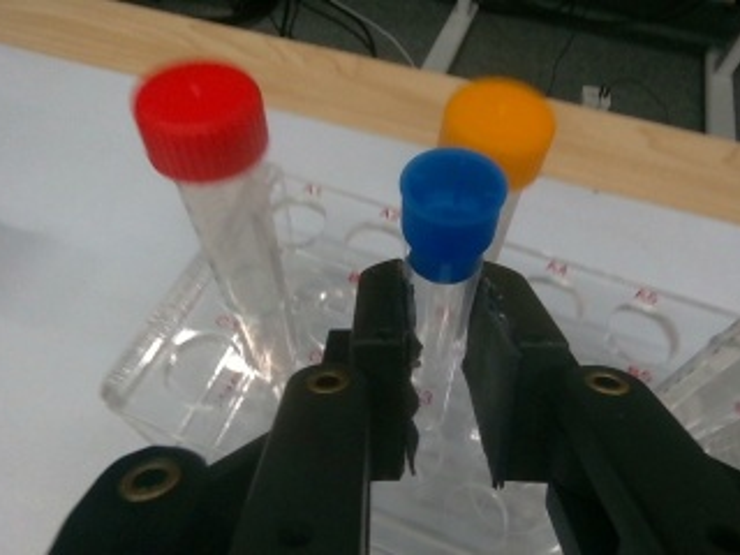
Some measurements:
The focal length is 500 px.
To reach the blue cap near 454,183, which is stationary, would the orange-capped tube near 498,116 move closer to the camera or farther from the camera?
A. closer
B. farther
Answer:
A.
Which lateral direction should the orange-capped tube be displaced in so that it is horizontally centred in the frame, the camera remaining stationary?
A. right
B. left
Answer:
B.
